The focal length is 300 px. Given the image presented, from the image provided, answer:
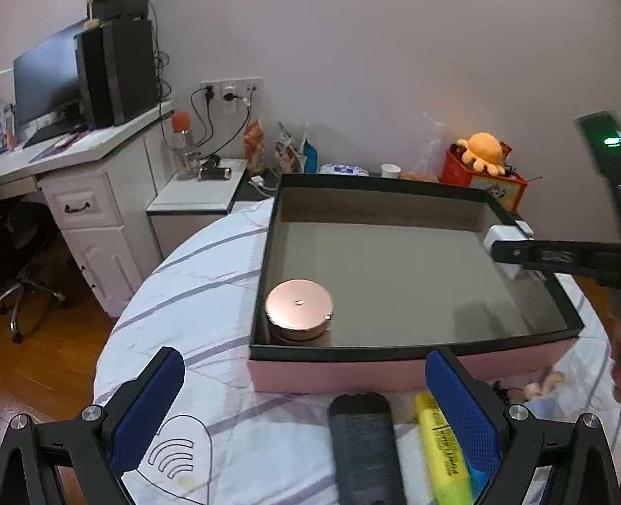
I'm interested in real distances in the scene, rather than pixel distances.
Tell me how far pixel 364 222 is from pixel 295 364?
0.23 m

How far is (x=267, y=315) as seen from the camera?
18.7 centimetres

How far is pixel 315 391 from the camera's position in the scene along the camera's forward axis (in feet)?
0.63

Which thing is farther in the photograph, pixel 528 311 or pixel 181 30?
pixel 181 30

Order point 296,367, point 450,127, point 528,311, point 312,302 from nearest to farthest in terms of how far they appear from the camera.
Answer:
point 296,367 < point 312,302 < point 528,311 < point 450,127

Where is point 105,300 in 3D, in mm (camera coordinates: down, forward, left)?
(182, 966, 807)

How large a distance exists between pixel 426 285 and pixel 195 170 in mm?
992

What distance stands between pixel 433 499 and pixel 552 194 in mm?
1724

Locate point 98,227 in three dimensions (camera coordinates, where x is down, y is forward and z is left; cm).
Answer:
(-8.2, 74.5, 64.7)

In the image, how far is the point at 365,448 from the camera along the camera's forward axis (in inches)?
6.12

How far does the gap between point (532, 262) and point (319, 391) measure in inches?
6.53

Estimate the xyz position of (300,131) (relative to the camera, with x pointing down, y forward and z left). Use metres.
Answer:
(-0.471, 1.099, 0.037)

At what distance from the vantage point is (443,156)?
1138 millimetres

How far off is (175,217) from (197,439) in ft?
2.87

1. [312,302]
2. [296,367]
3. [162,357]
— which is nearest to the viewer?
[162,357]

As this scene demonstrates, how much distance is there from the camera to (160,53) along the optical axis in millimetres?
877

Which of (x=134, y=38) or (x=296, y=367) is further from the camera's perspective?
(x=134, y=38)

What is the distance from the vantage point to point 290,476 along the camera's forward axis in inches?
5.79

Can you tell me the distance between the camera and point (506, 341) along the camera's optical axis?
170 mm

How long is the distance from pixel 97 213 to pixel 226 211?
1.340 feet

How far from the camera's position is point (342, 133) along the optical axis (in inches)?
43.68

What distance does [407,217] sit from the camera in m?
0.36

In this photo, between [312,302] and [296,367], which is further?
[312,302]
